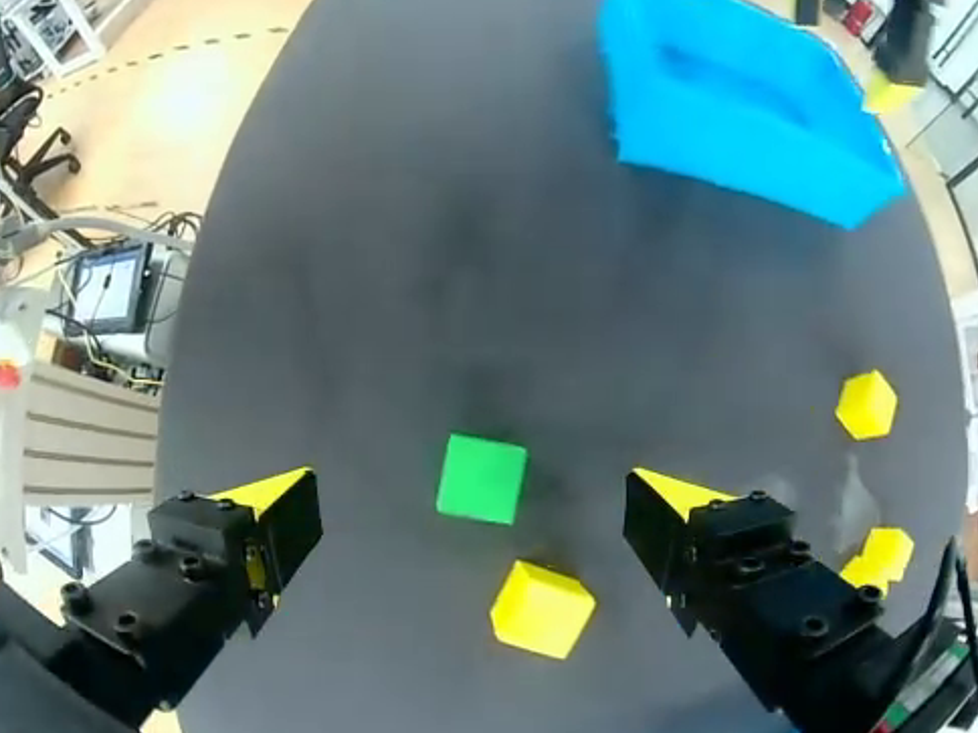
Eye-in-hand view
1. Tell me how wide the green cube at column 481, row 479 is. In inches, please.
1.2
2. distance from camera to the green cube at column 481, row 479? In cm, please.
15.0
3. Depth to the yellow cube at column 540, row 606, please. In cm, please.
13.6
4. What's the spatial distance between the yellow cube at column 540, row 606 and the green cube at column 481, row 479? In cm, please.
5.6
